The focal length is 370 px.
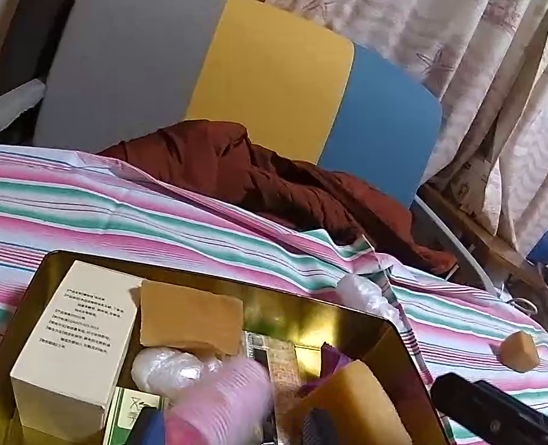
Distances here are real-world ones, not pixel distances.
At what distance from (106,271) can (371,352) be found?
0.223 meters

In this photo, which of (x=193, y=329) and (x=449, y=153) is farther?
(x=449, y=153)

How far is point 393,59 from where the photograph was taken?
1184 mm

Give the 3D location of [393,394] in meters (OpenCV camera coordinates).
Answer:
(0.098, 0.129, 0.259)

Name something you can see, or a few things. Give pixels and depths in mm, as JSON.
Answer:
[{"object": "gold tray", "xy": [369, 318], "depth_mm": 290}, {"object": "chair", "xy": [242, 70], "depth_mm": 901}]

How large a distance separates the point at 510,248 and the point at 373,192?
3.490 ft

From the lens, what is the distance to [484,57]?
3.561 ft

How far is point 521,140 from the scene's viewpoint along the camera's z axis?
1.236 metres

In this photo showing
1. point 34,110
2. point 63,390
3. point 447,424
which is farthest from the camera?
point 34,110

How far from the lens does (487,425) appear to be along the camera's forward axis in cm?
12.6

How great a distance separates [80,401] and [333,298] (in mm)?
293

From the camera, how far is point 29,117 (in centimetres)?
79.3

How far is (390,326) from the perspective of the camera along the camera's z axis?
0.951ft

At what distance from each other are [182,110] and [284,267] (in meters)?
0.639

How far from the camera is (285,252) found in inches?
17.29

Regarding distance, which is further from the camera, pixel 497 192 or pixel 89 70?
pixel 497 192

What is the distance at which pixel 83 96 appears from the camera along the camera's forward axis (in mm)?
812

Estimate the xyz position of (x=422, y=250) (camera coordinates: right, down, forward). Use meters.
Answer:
(0.302, 0.045, 0.716)
